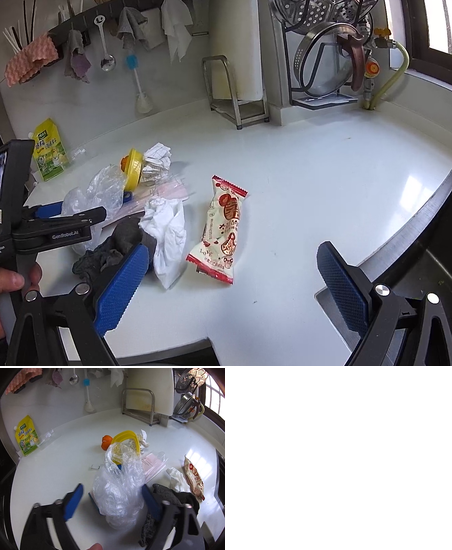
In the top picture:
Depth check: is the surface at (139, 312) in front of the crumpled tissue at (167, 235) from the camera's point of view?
Yes
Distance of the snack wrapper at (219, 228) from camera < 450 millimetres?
Yes
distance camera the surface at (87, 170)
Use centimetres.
45.2 centimetres
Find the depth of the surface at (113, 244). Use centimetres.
20.1 centimetres
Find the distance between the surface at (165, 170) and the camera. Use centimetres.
32.2 centimetres
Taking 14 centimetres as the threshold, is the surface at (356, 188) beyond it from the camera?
Yes
